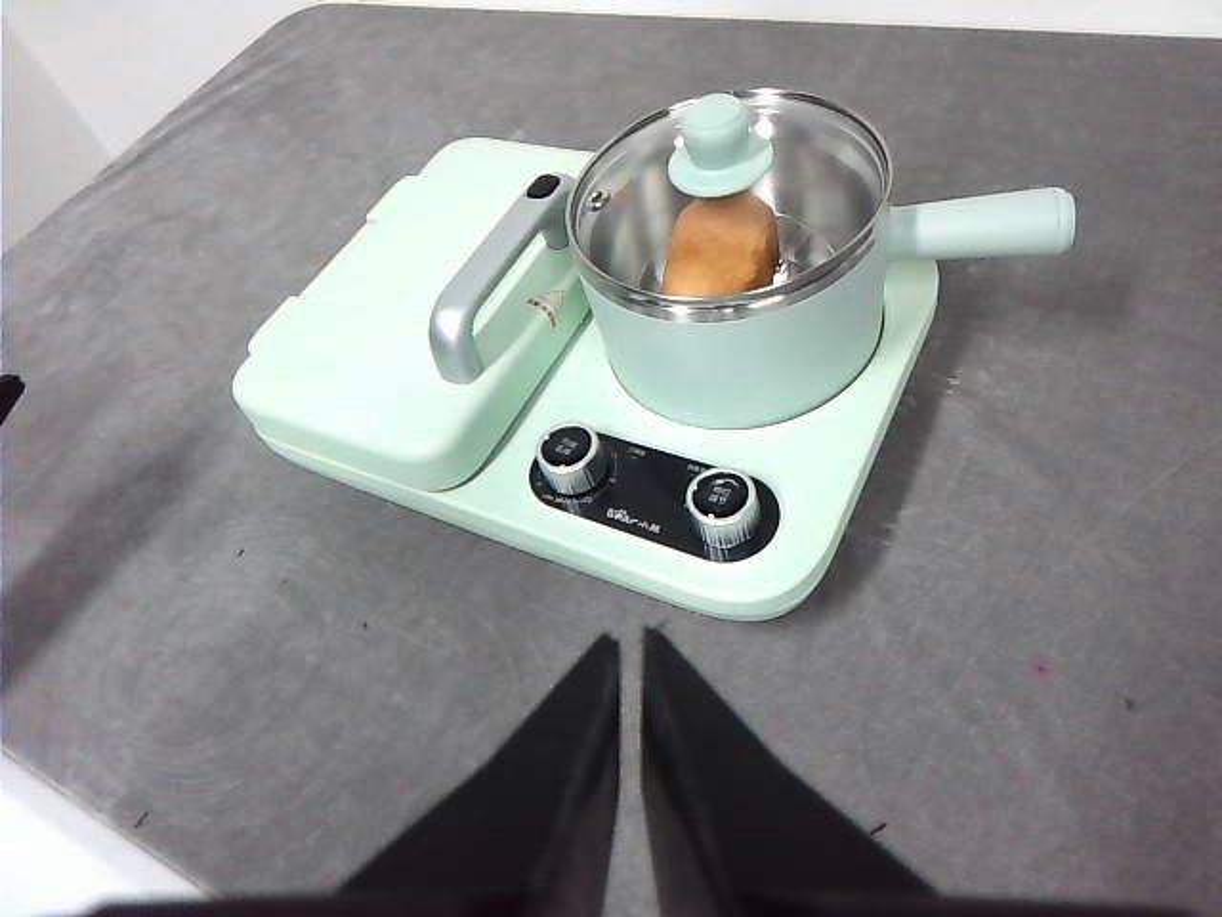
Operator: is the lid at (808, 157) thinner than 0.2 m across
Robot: Yes.
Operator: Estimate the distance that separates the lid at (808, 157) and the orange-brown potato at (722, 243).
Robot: 0.073 m.
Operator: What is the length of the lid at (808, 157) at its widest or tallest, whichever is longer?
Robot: 0.151 m.
